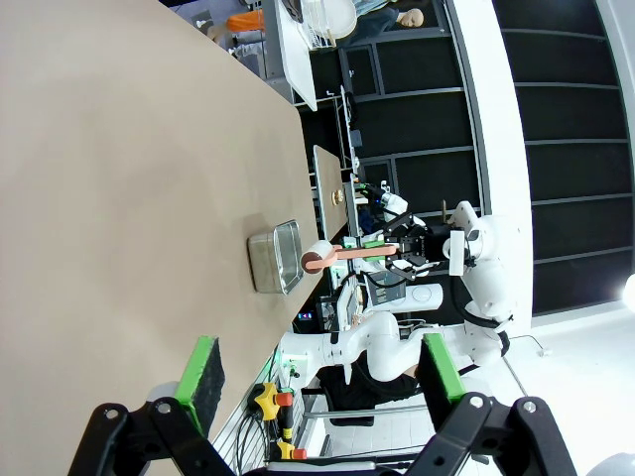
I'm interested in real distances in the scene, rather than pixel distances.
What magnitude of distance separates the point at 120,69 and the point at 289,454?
1019mm

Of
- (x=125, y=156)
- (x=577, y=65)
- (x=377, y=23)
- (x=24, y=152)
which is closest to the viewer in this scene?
(x=24, y=152)

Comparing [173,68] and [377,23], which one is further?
[377,23]

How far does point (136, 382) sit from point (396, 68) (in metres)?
4.066

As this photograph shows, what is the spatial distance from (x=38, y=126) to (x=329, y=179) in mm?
1989

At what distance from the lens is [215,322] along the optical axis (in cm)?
47.5

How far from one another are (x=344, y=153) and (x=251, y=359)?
10.605ft

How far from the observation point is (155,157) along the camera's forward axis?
376 mm

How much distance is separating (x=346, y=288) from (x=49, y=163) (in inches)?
84.21

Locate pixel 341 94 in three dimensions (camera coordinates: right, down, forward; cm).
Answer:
(25.9, -152.4, 346.0)

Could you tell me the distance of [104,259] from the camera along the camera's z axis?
0.284m

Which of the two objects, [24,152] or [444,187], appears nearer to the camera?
[24,152]

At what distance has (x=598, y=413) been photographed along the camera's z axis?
215.0 cm

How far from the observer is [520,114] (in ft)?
11.014

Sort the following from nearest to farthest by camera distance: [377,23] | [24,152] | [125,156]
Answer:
[24,152]
[125,156]
[377,23]

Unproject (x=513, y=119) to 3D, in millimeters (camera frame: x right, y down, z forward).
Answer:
(2161, -1366, 3383)

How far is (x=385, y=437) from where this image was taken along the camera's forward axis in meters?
2.675

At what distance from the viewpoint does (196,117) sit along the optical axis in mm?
482

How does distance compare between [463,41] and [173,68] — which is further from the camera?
[463,41]

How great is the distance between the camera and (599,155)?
3.224 metres

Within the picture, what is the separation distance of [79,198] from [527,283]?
427.4 centimetres

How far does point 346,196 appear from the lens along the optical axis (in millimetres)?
2924

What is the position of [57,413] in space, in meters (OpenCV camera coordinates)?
(-0.193, 0.126, 0.197)
